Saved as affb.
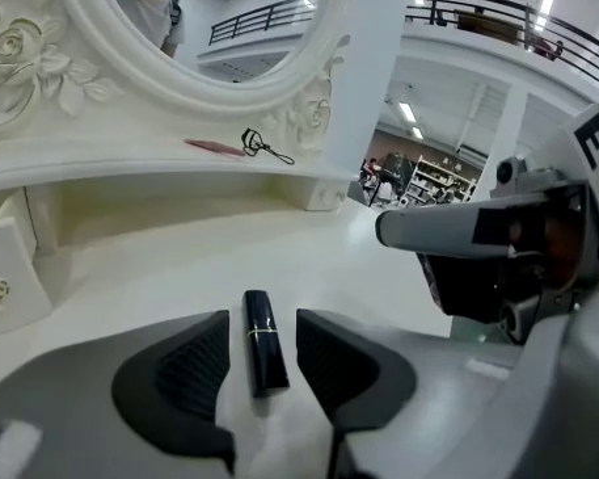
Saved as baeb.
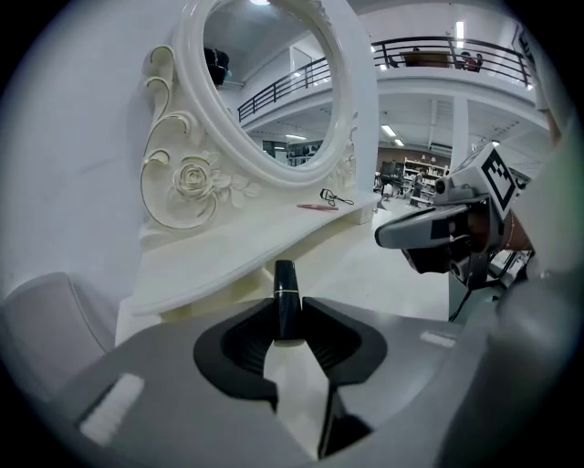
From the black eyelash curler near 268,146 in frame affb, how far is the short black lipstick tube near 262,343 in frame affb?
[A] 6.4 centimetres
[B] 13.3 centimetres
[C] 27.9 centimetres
[C] 27.9 centimetres
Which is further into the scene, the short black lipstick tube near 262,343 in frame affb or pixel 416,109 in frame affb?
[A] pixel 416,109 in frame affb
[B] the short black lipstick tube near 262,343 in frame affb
[A] pixel 416,109 in frame affb
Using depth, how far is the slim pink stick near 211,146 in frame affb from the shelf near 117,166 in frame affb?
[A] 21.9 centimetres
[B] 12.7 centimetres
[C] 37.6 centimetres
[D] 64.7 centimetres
[B] 12.7 centimetres
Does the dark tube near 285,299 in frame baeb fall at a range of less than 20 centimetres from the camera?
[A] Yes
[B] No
[A] Yes
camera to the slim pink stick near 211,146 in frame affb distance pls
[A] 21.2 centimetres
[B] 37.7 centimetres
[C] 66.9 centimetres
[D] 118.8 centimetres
[A] 21.2 centimetres
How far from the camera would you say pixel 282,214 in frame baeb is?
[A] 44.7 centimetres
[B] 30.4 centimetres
[B] 30.4 centimetres
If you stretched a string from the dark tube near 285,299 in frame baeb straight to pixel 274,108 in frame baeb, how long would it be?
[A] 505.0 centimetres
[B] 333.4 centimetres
[A] 505.0 centimetres
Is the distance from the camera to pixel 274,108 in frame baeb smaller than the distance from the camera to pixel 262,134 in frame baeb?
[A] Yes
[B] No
[A] Yes
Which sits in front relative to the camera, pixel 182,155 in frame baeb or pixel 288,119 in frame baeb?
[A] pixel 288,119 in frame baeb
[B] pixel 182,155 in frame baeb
[B] pixel 182,155 in frame baeb
